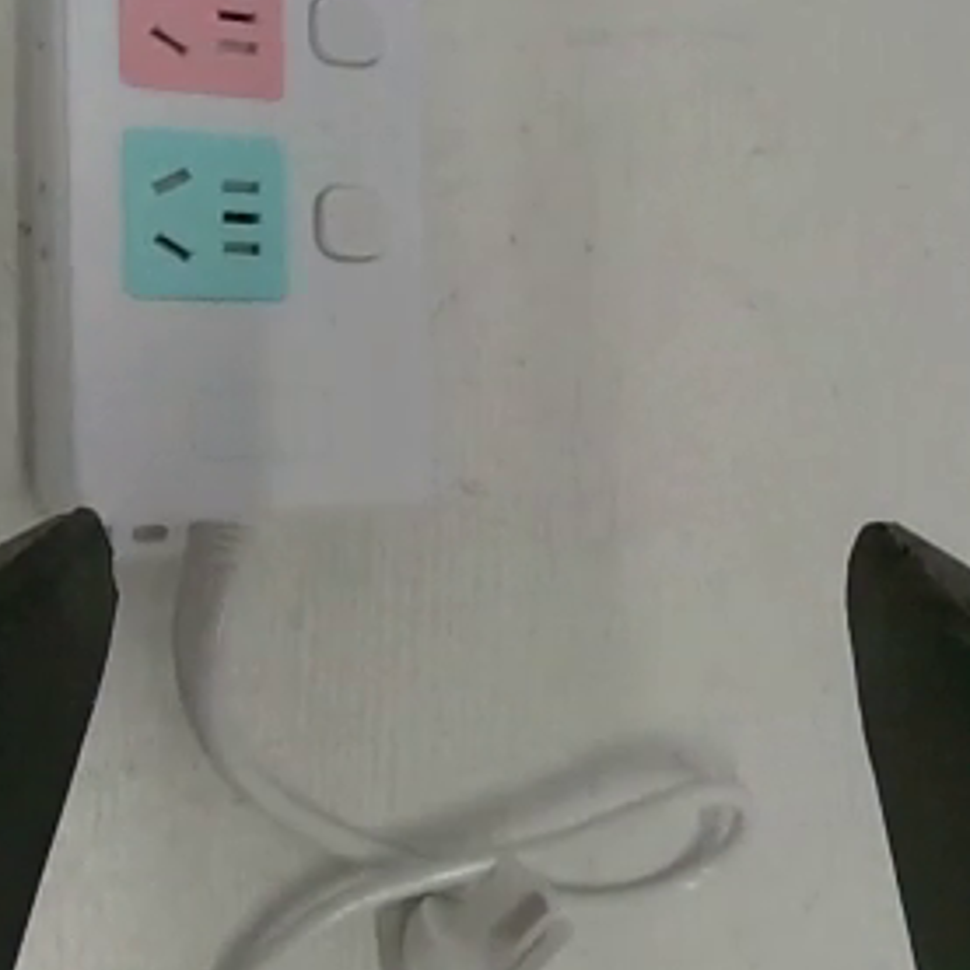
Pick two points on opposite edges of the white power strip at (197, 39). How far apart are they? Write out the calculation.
Physical size ≈ 8.1 cm
Opposite edges: (28, 42), (416, 37)
Size in pixels = √((416 − 28)² + (42 − 37)²) = 388 px
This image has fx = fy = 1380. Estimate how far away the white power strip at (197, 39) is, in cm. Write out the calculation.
Distance from the camera = focal length × physical size ÷ size in pixels = 1380 × 8.1 ÷ 388 = 28.8 cm
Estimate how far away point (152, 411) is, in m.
0.27
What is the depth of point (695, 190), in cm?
37.2
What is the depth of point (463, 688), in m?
0.33
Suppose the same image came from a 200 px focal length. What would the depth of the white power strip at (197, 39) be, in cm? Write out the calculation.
Distance from the camera = focal length × physical size ÷ size in pixels = 200 × 8.1 ÷ 388 = 4.2 cm
